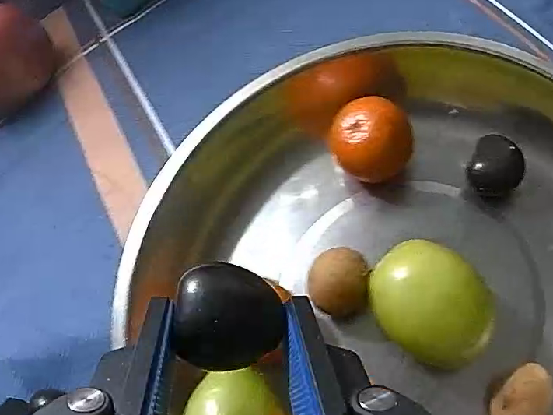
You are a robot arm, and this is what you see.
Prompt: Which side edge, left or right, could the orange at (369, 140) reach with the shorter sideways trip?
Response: right

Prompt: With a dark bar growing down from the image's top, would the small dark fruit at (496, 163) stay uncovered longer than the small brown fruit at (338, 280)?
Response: no

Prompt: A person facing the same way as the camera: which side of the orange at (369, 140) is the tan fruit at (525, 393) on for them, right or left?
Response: right

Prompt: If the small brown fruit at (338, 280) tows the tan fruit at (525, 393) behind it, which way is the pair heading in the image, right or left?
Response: left

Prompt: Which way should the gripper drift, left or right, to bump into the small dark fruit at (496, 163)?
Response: right

